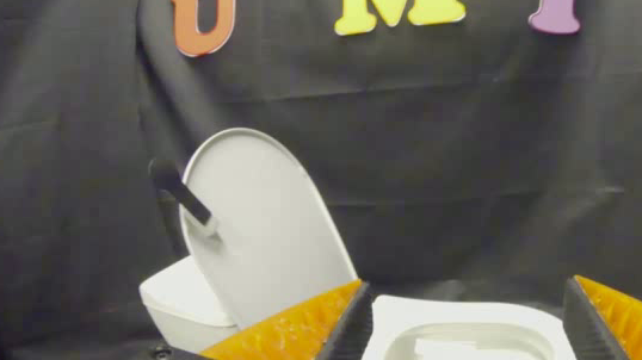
Of the two, the surface at (569, 63) and the surface at (383, 194), the one nearest the camera is the surface at (569, 63).
From the viewpoint of this photo, the surface at (636, 78) is 29.0 inches away.
In camera coordinates, the surface at (370, 13) has a depth of 41.1 inches.
Of the surface at (365, 277) and the surface at (325, 42), the shallower in depth is the surface at (325, 42).
The photo places the surface at (578, 53) at a depth of 33.0 inches.
